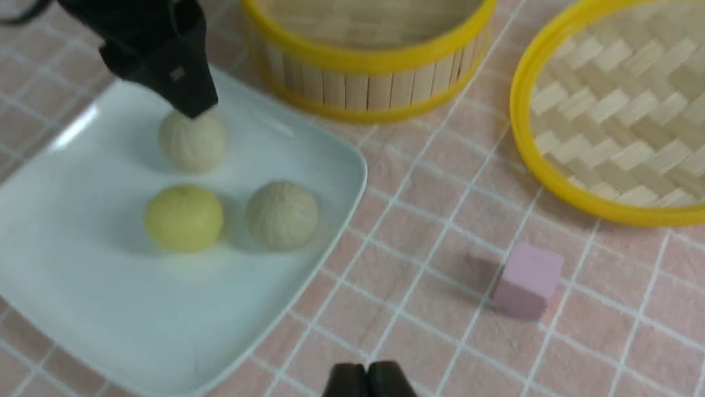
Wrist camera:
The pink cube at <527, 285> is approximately 0.035 metres in width.
